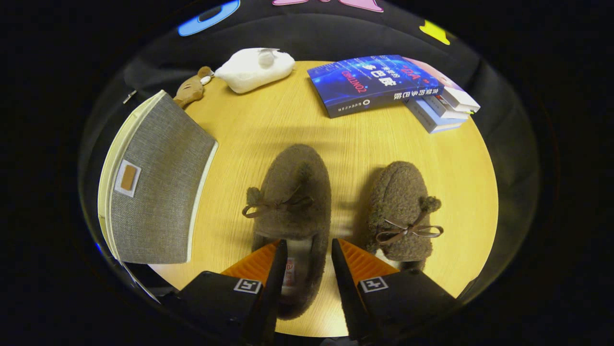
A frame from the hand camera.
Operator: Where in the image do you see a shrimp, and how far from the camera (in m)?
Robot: Shrimp not found.
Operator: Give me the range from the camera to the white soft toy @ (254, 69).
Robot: Around 0.245 metres.
